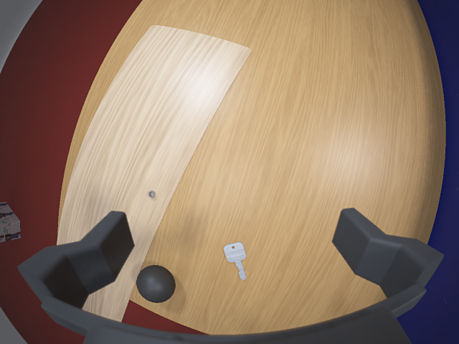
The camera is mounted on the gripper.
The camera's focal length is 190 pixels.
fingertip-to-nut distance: 0.21 m
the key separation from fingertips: 0.18 m
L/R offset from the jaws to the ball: Left: 0.09 m
